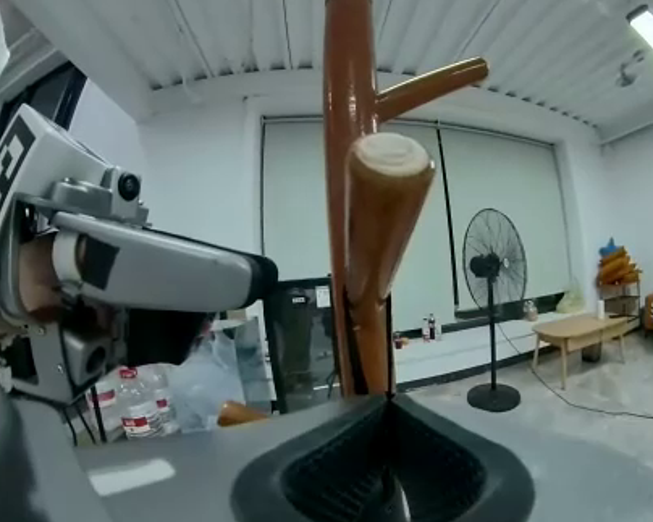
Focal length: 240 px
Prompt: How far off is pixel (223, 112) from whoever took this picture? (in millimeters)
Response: The depth is 2026 millimeters.

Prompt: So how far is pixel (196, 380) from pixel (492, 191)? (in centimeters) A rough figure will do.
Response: Estimated: 292 centimeters.

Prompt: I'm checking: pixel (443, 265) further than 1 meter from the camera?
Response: Yes.

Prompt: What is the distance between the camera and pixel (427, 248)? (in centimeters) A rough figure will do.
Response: The depth is 211 centimeters.

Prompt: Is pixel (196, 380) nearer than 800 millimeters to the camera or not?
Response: No.

